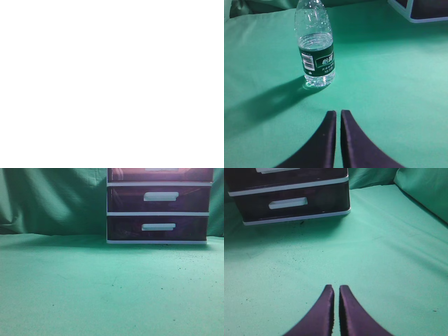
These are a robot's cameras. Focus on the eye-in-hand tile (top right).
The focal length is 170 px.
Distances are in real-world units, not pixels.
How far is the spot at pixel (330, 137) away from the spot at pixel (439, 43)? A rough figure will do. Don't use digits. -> four hundred forty-five millimetres
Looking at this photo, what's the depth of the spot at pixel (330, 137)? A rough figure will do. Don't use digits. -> eighty-two millimetres
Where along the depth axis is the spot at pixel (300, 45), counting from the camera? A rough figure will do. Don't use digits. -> two hundred seventy-four millimetres
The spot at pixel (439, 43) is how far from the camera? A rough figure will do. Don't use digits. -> four hundred twenty-seven millimetres
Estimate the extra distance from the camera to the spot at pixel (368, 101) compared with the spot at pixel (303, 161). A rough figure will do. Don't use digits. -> two hundred thirty-four millimetres
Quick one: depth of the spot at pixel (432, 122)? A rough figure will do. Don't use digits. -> two hundred fifty-seven millimetres
